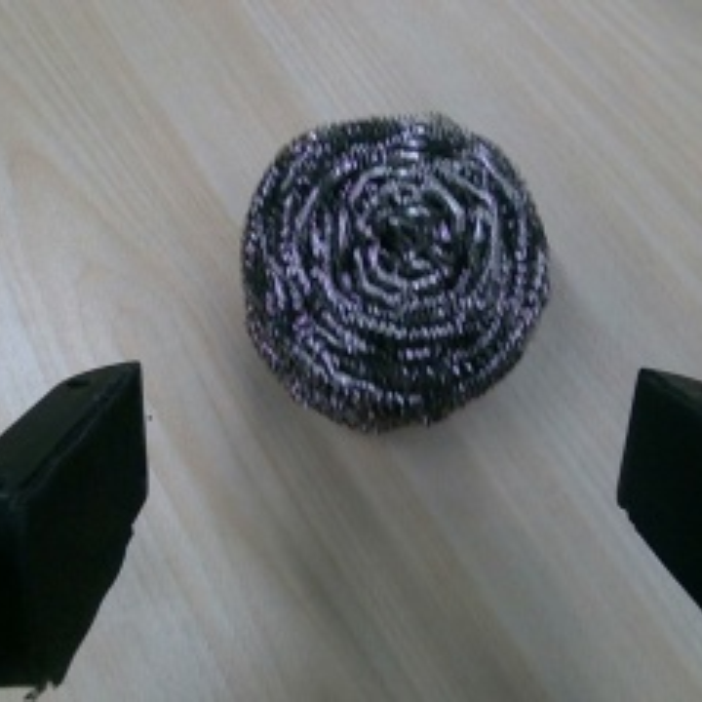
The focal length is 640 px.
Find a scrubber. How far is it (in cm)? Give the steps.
Location: (399, 270)
Opposite edges: (380, 117), (409, 423)
Apparent size = sqrt((409 - 380)^2 + (423 - 117)^2) = 307 px
Real size: about 5.8 cm
Distance from the camera = focal length * real size / apparent size = 640 * 5.8 / 307 = 12.1 cm
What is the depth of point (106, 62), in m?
0.17
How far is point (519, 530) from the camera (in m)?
0.14
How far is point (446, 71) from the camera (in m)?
0.16
